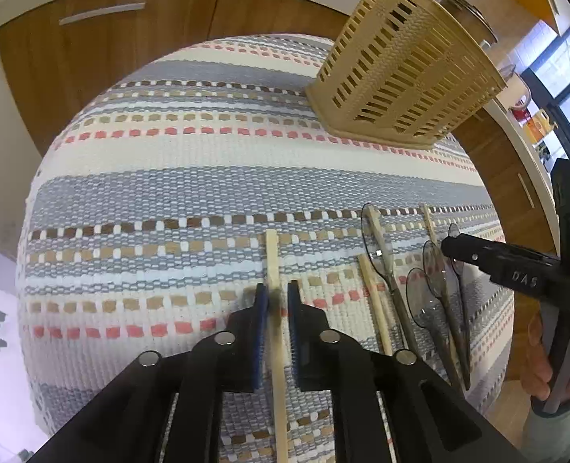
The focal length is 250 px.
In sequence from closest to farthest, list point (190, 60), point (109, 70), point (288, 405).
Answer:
point (288, 405), point (190, 60), point (109, 70)

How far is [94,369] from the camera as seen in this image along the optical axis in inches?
3.44

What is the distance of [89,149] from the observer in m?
0.12

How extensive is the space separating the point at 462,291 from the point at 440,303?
0.04 m

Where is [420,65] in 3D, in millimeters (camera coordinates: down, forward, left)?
(-126, 134, -105)

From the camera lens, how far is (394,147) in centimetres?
24.4

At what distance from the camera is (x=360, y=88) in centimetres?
16.4

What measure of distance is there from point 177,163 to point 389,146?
21.4cm

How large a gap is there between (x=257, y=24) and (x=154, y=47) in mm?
170

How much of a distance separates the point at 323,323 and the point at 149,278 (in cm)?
9.5

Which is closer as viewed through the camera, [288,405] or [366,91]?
[288,405]

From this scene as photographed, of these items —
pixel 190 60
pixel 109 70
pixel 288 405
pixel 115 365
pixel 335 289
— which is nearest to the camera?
pixel 115 365

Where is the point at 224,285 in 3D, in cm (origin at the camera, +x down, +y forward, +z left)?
(3.1, 13.4, 3.4)

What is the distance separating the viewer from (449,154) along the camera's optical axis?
0.990ft

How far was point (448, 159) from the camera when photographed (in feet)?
0.97

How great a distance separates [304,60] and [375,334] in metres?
0.31

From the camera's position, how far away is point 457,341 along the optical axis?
0.18m

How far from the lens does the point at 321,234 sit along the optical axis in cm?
16.8

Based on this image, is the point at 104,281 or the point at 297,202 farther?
the point at 297,202

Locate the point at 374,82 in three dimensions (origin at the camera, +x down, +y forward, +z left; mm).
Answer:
(-114, 153, -69)

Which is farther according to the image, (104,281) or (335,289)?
(335,289)

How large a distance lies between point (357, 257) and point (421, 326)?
8.5 centimetres

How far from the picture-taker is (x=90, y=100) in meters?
0.29
